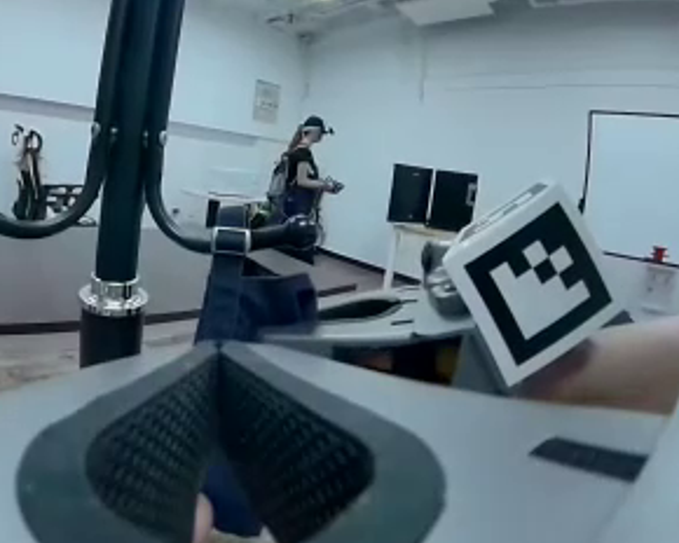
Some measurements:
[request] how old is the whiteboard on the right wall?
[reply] Can't tell its age from the photo.
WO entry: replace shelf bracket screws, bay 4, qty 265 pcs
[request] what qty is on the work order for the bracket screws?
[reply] 265 pcs
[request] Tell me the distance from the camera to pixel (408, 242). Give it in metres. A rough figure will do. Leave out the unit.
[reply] 3.7
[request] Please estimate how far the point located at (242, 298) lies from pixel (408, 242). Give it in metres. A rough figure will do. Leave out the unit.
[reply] 3.5
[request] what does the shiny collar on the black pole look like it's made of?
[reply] Looks like polished metal.
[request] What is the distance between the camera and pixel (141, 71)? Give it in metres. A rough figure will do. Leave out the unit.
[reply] 0.2
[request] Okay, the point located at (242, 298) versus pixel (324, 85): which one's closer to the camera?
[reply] point located at (242, 298)
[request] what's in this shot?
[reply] A wrist or gripper camera view of a white-walled room, with dark textured gripper fingers up front, a cube with a black and white marker, a black pole with curved arms, and a person in a cap standing in the back.
